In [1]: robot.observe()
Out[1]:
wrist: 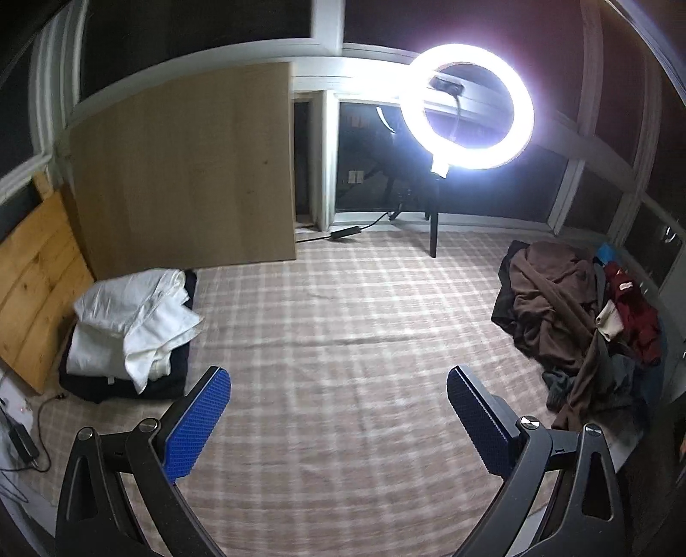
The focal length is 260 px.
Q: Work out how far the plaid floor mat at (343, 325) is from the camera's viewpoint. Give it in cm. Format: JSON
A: {"answer_cm": 42.8}
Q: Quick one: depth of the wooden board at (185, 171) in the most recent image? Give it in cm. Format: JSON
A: {"answer_cm": 41.2}
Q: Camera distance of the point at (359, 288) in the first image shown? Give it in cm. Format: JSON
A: {"answer_cm": 49.3}
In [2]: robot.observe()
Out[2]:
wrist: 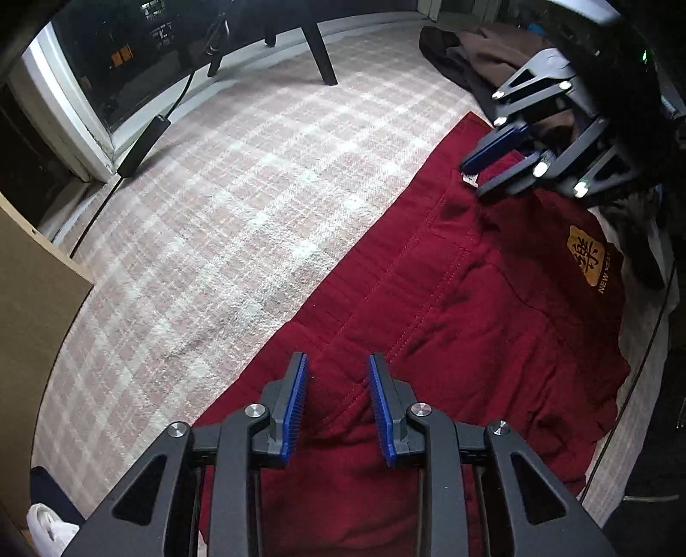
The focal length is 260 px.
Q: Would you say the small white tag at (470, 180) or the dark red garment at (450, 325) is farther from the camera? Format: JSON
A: {"answer": "small white tag"}
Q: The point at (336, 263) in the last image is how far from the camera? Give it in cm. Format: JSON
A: {"answer_cm": 16.1}
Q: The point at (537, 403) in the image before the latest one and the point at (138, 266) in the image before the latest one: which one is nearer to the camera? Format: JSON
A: {"answer": "point at (537, 403) in the image before the latest one"}
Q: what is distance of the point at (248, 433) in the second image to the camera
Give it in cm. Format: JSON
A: {"answer_cm": 6.8}
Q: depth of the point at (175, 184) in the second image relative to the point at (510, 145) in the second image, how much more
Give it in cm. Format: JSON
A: {"answer_cm": 5.4}
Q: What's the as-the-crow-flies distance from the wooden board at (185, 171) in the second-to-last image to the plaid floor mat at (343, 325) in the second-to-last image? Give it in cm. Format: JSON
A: {"answer_cm": 42.2}
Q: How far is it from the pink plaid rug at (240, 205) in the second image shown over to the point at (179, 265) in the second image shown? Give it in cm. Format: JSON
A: {"answer_cm": 6.1}
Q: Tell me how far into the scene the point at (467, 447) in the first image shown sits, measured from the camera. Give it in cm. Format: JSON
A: {"answer_cm": 27.7}
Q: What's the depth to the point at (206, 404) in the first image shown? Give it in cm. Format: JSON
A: {"answer_cm": 8.5}
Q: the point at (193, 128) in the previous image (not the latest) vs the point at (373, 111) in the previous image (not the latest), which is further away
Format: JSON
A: {"answer": "point at (373, 111) in the previous image (not the latest)"}
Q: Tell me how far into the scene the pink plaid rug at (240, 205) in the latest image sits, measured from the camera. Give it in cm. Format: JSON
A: {"answer_cm": 17.4}
